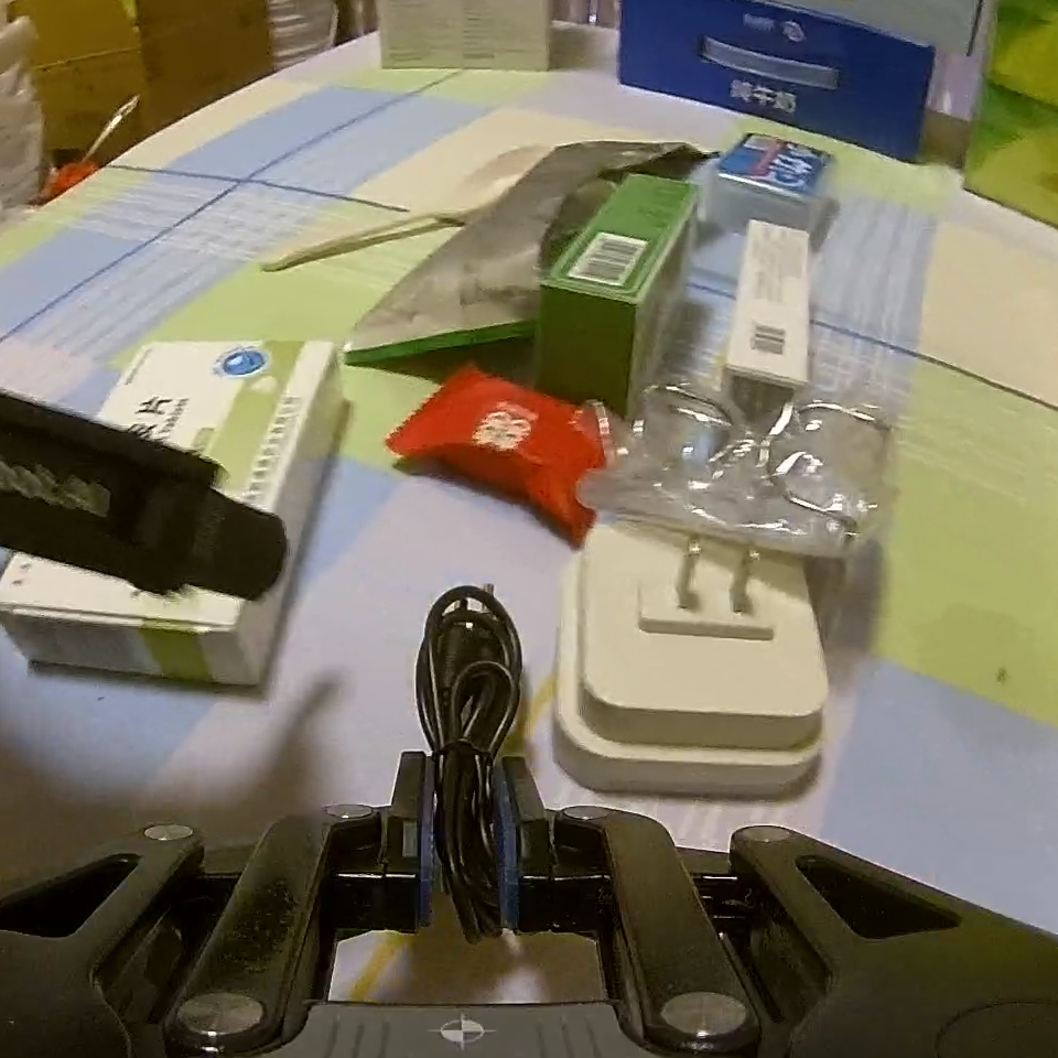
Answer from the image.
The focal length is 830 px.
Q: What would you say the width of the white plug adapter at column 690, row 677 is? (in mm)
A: approx. 62 millimeters
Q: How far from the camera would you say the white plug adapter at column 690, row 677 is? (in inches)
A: approx. 6.6 inches
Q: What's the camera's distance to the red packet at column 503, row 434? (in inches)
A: approx. 9.2 inches
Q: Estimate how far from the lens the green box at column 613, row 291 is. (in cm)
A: approx. 22.3 centimeters
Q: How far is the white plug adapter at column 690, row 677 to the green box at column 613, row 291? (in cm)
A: approx. 11.6 centimeters
